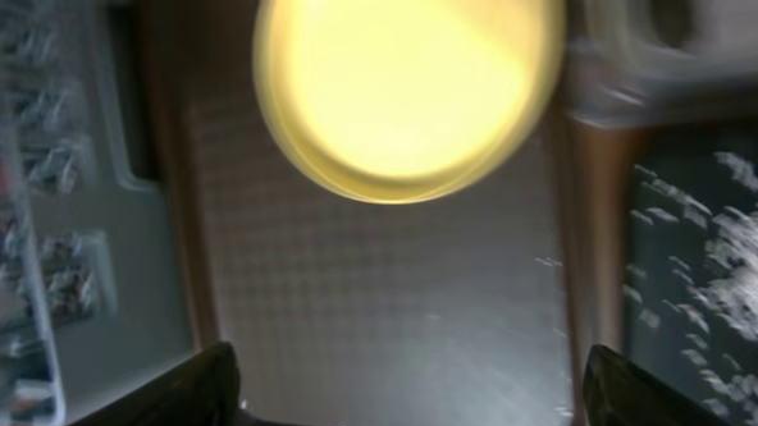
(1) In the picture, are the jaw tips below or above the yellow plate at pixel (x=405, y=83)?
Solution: The jaw tips appear below the yellow plate at pixel (x=405, y=83) in the picture.
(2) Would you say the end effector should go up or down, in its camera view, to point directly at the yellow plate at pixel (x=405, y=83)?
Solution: Head up to aim at the yellow plate at pixel (x=405, y=83).
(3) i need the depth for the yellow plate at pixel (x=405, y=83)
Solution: Roughly 263 mm.
